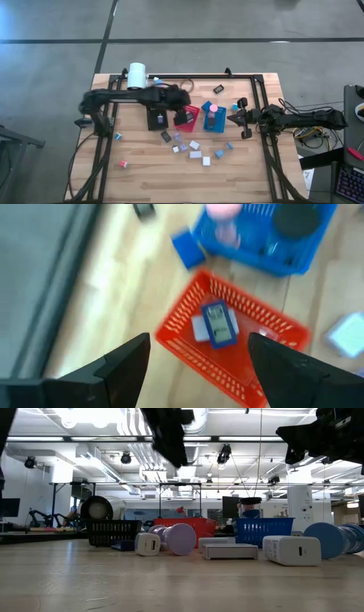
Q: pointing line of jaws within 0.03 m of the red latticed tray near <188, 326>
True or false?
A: False
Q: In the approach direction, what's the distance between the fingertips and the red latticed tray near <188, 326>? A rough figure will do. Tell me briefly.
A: 0.16 m or so.
